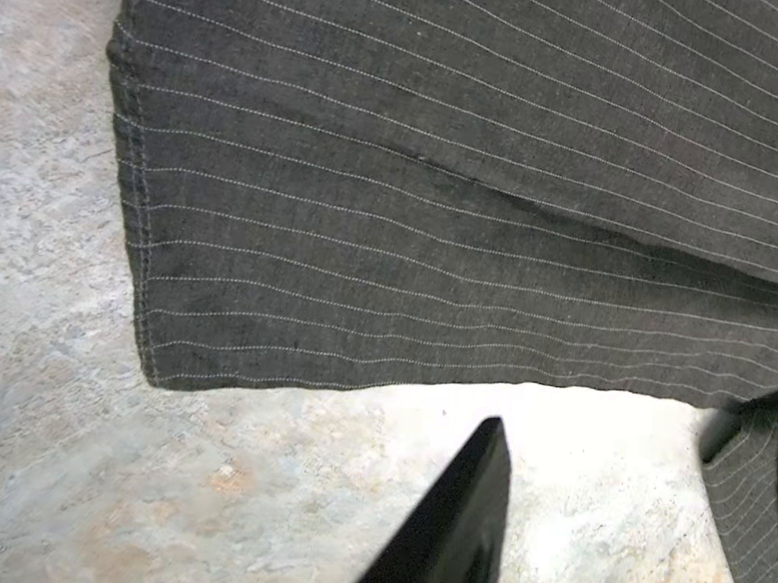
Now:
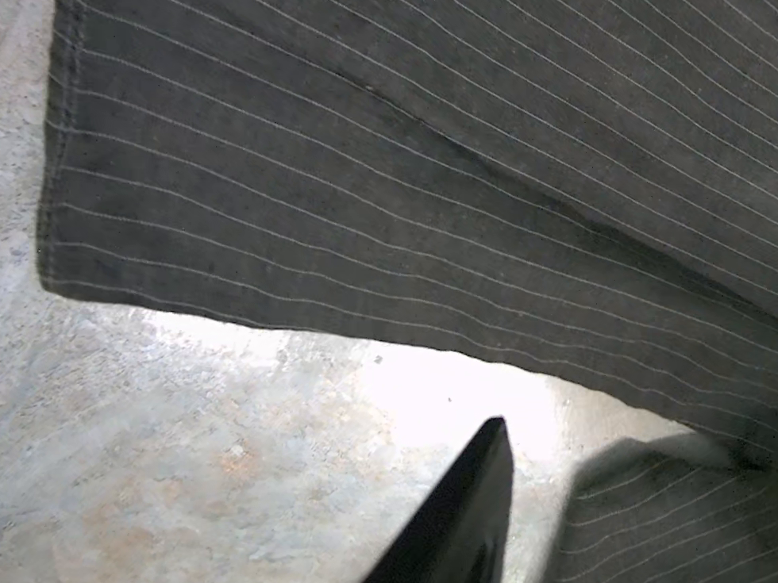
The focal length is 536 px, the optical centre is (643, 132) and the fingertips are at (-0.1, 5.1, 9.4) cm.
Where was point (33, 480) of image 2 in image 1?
[20, 507]
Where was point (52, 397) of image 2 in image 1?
[30, 428]
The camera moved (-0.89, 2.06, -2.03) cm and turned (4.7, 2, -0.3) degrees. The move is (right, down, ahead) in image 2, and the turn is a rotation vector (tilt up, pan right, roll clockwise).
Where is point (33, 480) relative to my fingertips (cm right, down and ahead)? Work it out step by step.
Match in image 1: (20, 507)
Lens distortion: small
Without the rotation = (20, 507) rotated by (-4.7, -2, 0.3) degrees = (-73, 592)
Shift in y = 592 - 480 = 112 px
Pixels from centre = 592 - 132 = 460 px
Depth = (focal length × move down - pixels from centre × move ahead) / shift = (536 × 2.06 - 460 × (-2.03)) / 112 = (1104.16 - (-933.8)) / 112 = 2037.96 / 112 = 18.2 cm
Right of the camera ≈ -20.9 cm
Down from the camera ≈ 11.1 cm
Offset = (right, down, depth) - fingertips = (-20.9, 11.1, 18.2) - (-0.1, 5.1, 9.4) = (-20.8, 6.0, 8.8) cm
Is that point where the fingertips would close? no
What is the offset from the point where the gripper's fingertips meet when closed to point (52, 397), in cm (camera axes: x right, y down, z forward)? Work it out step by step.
Match in image 1: (30, 428)
Lens distortion: small
Without the rotation = (30, 428) rotated by (-4.7, -2, 0.3) degrees = (-51, 499)
Shift in x = -51 - 52 = -103 px
Pixels from centre = -51 - 643 = -694 px
Depth = (focal length × move right - pixels from centre × move ahead) / shift = (536 × (-0.89) - (-694) × (-2.03)) / (-103) = (-477.04 - 1408.82) / (-103) = -1885.86 / (-103) = 18.3 cm
Right of the camera ≈ -20.3 cm
Down from the camera ≈ 8.5 cm
Offset = (right, down, depth) - fingertips = (-20.3, 8.5, 18.3) - (-0.1, 5.1, 9.4) = (-20.2, 3.4, 8.9) cm
Is that point where the fingertips would close? no
